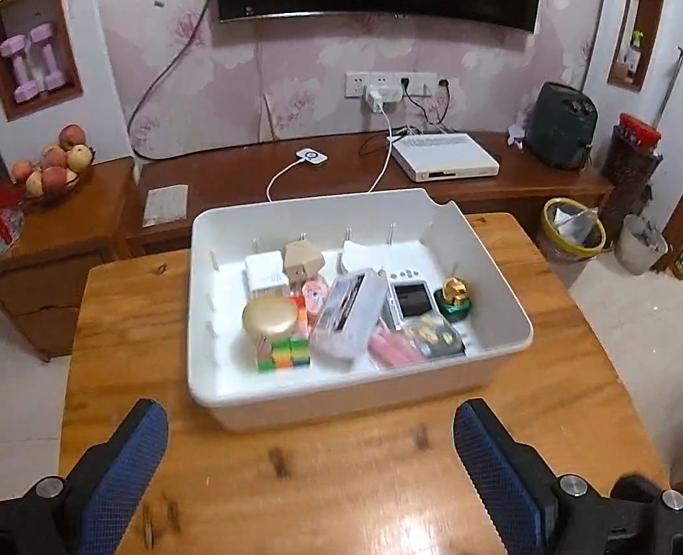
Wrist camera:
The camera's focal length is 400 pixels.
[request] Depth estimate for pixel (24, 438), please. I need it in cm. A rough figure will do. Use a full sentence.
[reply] From the viewpoint of this photo, pixel (24, 438) is 86 cm away.
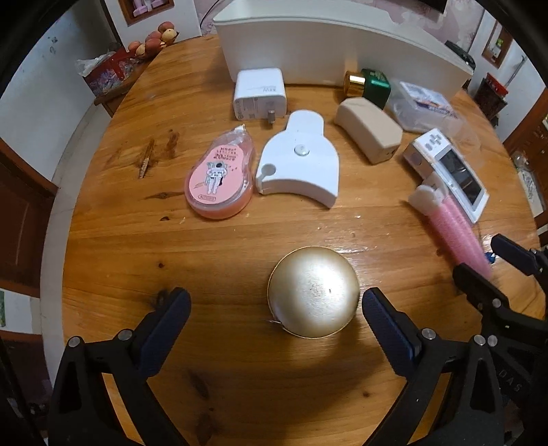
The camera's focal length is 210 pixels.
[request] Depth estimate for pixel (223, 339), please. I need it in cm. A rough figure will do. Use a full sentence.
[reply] From the viewpoint of this photo, pixel (223, 339) is 11 cm away.
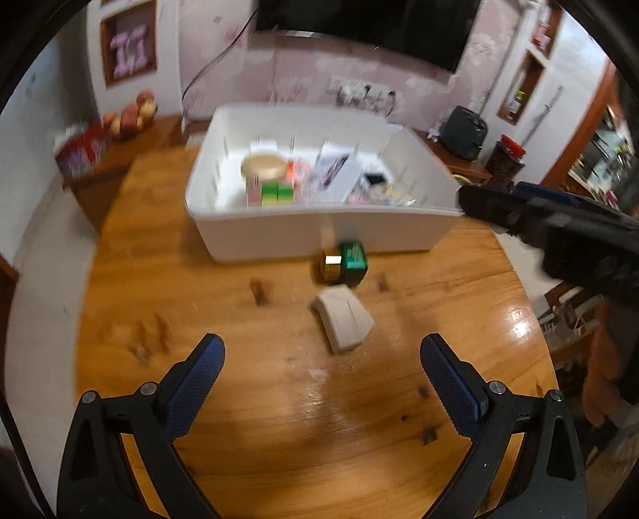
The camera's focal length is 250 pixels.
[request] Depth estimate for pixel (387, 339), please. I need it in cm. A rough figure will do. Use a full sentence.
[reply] From the viewpoint of this photo, pixel (387, 339) is 24 cm away.
